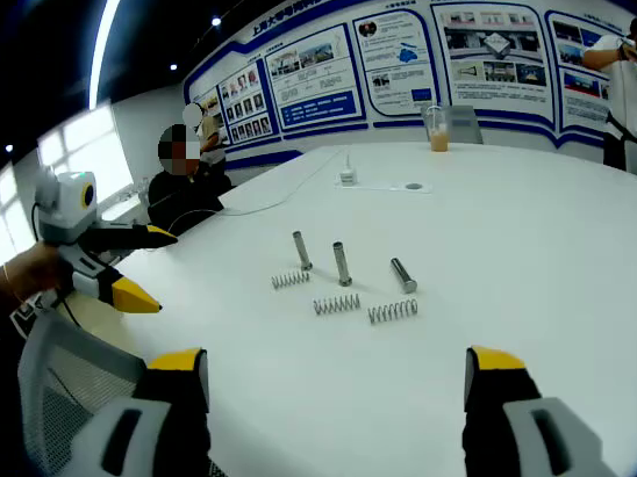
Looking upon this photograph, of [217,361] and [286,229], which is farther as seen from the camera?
[286,229]

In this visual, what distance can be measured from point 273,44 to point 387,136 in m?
1.802

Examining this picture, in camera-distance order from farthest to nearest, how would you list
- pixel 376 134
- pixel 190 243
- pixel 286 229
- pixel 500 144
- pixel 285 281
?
pixel 376 134 → pixel 500 144 → pixel 190 243 → pixel 286 229 → pixel 285 281

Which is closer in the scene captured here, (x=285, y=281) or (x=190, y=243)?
(x=285, y=281)

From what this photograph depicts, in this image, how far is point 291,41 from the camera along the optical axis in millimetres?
2069

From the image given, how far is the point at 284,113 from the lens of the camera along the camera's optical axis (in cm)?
272.0

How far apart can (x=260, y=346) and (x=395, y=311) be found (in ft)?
0.491

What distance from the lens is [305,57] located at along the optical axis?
2.121 m

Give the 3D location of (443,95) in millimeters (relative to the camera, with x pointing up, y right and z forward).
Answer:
(1232, 1043, 1625)

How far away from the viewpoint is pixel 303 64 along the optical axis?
2.181 metres

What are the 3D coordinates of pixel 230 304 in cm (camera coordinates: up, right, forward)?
(-9.2, -12.3, 31.7)

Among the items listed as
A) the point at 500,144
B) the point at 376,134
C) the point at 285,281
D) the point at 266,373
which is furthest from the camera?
the point at 376,134

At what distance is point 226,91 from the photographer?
3.040 m

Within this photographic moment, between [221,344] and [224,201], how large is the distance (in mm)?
633

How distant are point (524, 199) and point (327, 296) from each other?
1.483 ft

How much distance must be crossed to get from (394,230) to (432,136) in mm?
591

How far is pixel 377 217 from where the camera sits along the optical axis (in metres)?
0.437

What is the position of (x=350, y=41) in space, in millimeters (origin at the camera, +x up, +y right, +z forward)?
(1904, 263, 1768)

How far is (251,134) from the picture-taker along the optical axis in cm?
323.7

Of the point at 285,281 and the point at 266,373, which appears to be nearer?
the point at 266,373

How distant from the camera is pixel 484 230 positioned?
32.2 cm

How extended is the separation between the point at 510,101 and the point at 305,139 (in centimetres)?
228.4

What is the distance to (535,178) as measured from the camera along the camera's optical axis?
446mm
